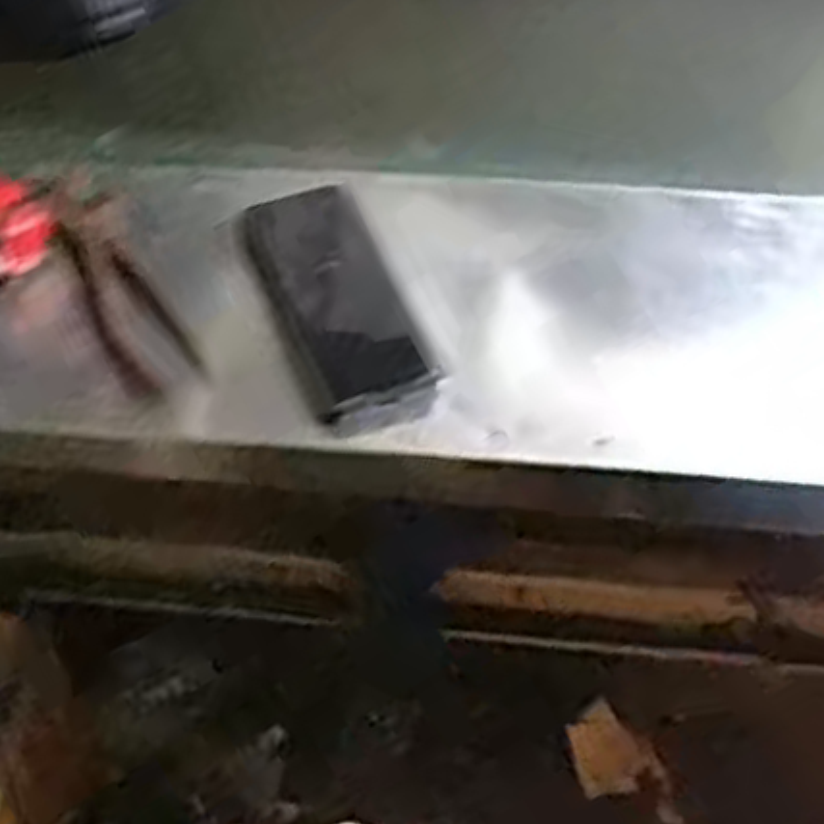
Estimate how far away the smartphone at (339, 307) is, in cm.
86.8
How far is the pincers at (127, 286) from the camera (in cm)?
88.4
